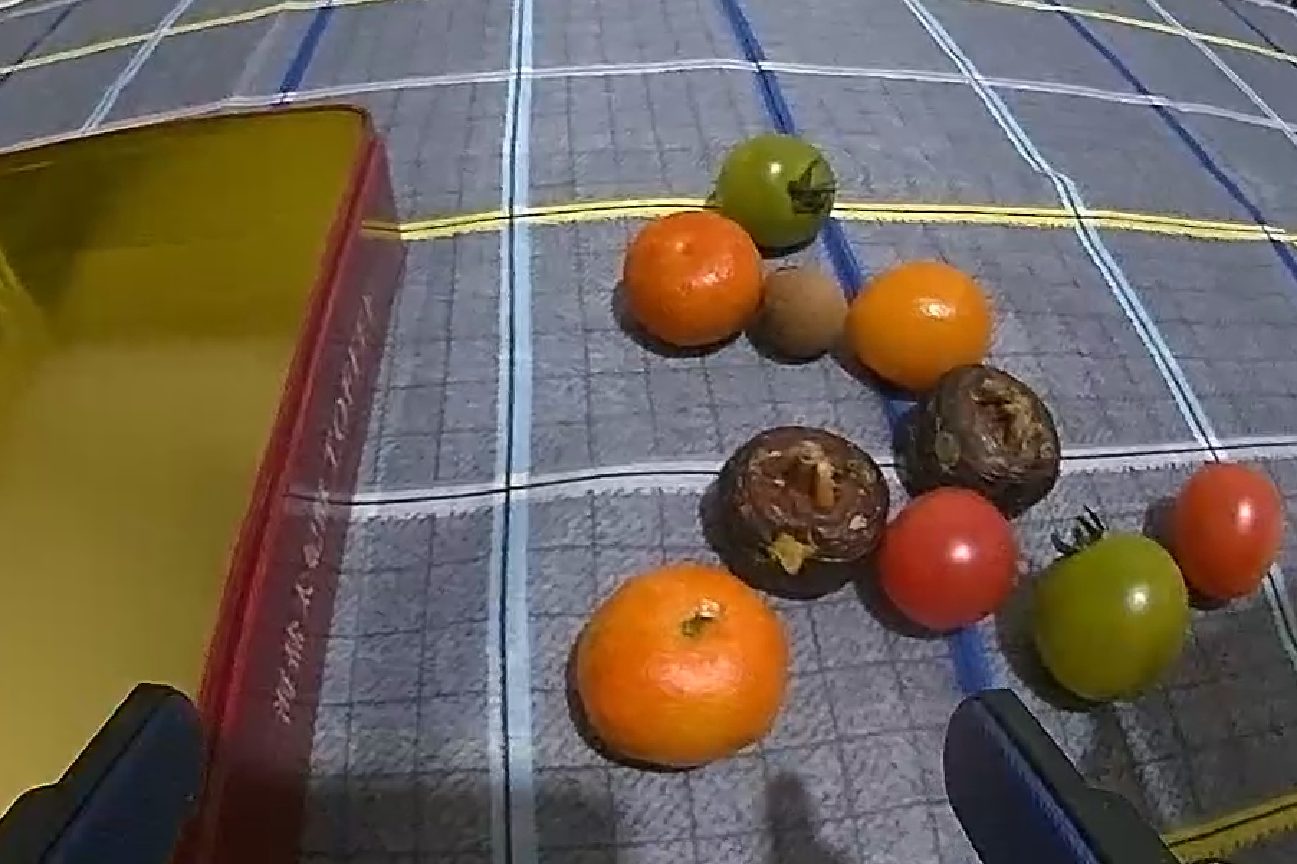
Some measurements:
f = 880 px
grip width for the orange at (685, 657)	4 cm.
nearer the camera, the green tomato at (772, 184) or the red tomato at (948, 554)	The red tomato.
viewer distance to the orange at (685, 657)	15 cm.
